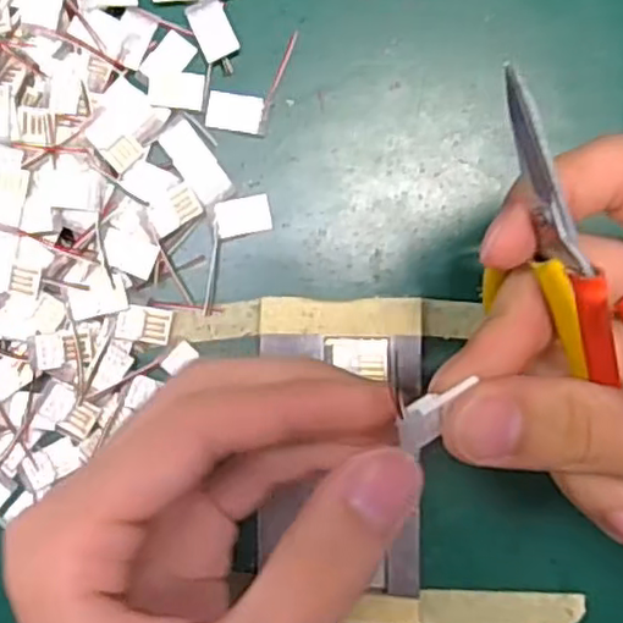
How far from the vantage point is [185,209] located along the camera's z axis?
24.7 centimetres

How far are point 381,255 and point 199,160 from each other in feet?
0.217

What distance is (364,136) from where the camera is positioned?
25.4 cm

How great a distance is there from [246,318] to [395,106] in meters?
0.083

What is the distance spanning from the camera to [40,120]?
0.768ft

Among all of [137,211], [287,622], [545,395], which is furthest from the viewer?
[137,211]

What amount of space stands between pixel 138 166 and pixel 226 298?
0.051 metres

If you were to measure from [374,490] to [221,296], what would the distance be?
0.354 feet

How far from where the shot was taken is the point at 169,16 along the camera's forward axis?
0.249 m

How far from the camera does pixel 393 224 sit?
0.253 meters

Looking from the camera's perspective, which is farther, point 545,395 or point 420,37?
point 420,37

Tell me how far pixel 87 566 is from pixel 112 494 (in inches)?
0.62

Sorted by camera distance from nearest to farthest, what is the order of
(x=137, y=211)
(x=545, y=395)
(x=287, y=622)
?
(x=287, y=622)
(x=545, y=395)
(x=137, y=211)

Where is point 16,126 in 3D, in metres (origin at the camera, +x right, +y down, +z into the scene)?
(-0.092, -0.057, 0.230)

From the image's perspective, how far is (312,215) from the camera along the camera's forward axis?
253 millimetres

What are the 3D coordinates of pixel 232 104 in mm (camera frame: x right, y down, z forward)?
(-27, -67, 250)

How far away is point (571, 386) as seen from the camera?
17.5 cm

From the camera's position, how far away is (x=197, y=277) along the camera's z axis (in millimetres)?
253

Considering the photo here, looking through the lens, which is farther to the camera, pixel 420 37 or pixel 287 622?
pixel 420 37

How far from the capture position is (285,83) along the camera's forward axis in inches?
9.92

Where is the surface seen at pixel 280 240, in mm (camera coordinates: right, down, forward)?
(-11, -23, 252)

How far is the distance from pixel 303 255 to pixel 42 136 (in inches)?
3.57
